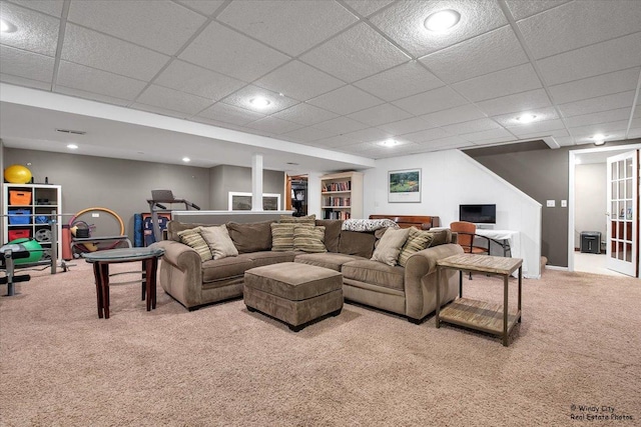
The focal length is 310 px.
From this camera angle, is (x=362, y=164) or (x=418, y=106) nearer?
(x=418, y=106)

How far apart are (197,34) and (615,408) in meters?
3.42

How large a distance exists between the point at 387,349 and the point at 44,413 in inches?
80.7

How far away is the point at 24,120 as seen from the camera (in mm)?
3619

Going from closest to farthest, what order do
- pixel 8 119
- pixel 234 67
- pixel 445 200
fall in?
pixel 234 67, pixel 8 119, pixel 445 200

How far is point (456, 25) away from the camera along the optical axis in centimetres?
204

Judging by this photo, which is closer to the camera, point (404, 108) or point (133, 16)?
point (133, 16)

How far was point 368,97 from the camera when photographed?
133 inches

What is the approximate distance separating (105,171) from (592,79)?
29.6 feet

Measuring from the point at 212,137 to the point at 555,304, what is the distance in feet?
16.2

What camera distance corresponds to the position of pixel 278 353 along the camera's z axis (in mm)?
2234

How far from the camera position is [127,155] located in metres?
7.26

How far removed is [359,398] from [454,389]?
578 mm

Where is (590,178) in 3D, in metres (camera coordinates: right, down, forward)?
(6.94, -0.90, 7.90)

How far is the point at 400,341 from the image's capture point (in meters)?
2.46

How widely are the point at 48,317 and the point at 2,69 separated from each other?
7.46 ft

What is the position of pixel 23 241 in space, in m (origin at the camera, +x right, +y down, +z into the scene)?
(-4.63, 0.44, 4.79)

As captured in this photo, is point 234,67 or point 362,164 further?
point 362,164

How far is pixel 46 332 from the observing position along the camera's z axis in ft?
8.46

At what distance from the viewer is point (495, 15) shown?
1.94 meters

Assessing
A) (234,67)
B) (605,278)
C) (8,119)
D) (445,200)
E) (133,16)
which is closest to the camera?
(133,16)

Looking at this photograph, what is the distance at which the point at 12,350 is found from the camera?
88.3 inches

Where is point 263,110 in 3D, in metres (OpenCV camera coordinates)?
(-0.72, -1.31, 3.89)
